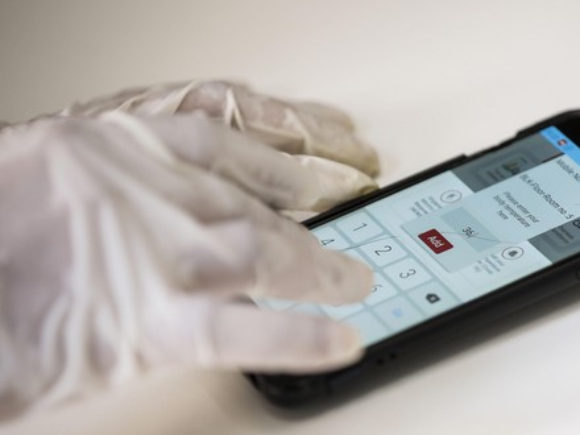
Checking: how far is the white latex glove @ (x=248, y=117) from my camera right now? Roughly is fine.
Around 51 centimeters.
